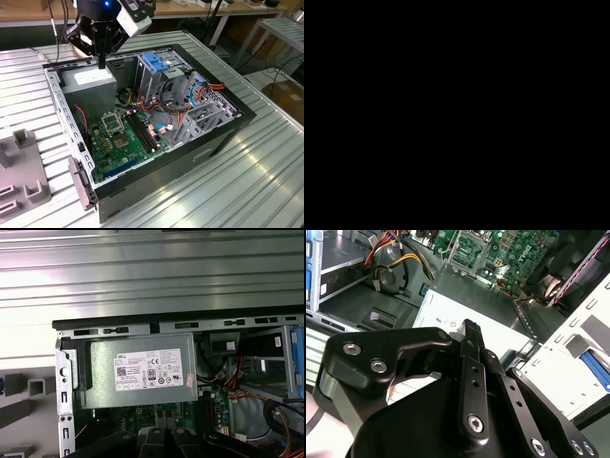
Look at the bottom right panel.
[request] Can you tell if the spot at pixel x=481, y=359 is closer to the camera than the spot at pixel x=403, y=365?
[reply] no
[request] Can you tell if the disk seen at x=596, y=368 is closer to the camera than the spot at pixel x=426, y=348?
[reply] no
[request] Can you tell if the spot at pixel x=523, y=342 is closer to the camera than the spot at pixel x=563, y=440?
[reply] no
[request] Can you tell if the spot at pixel x=597, y=258 is closer to the camera than the spot at pixel x=417, y=268?
[reply] yes
